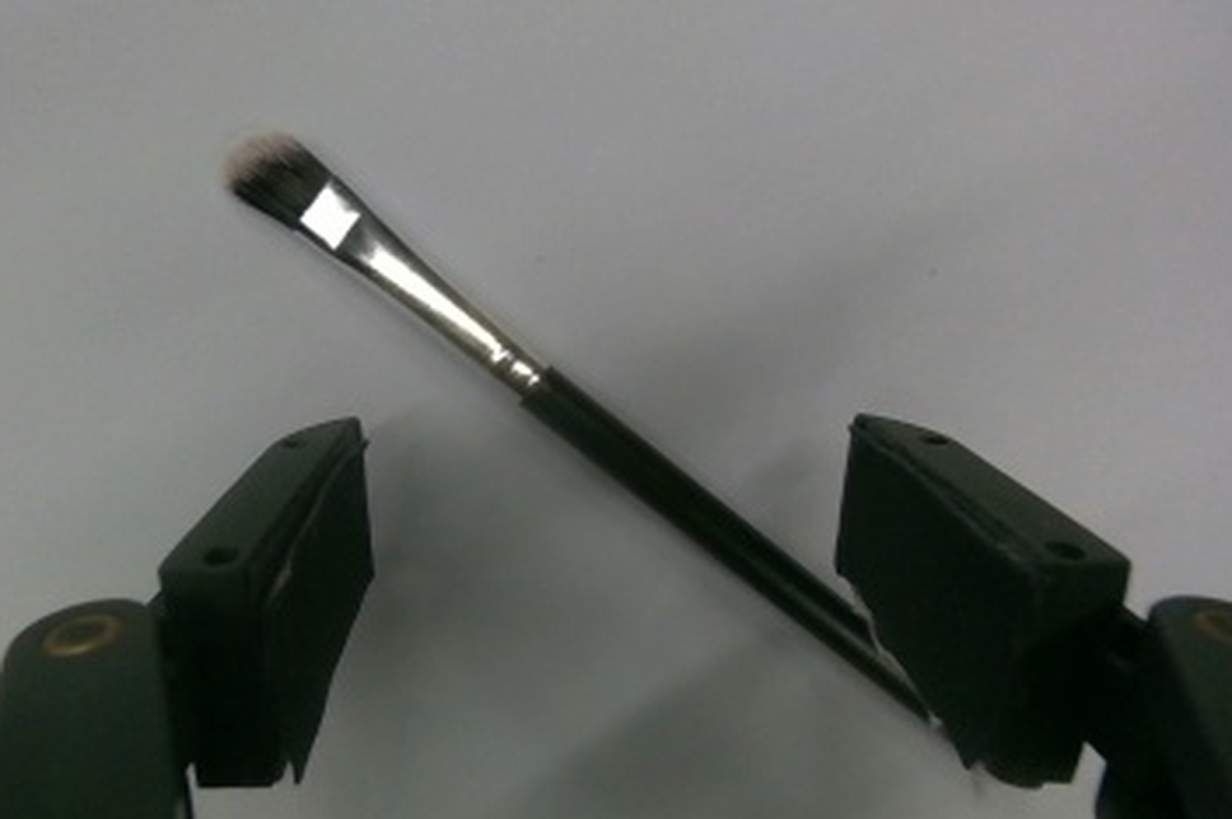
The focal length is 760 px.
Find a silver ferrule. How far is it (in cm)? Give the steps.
Pixel: (344, 229)
Opposite edges: (315, 201), (526, 390)
Size in the image = sqrt((526 - 315)^2 + (390 - 201)^2) = 283 px
Physical size: about 4.1 cm
Depth = focal length * physical size / size in the image = 760 * 4.1 / 283 = 11.0 cm
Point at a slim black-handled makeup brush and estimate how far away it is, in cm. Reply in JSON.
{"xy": [281, 183], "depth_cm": 10.9}
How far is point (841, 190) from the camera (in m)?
0.116
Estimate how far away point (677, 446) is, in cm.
11.6
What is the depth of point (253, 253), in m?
0.109
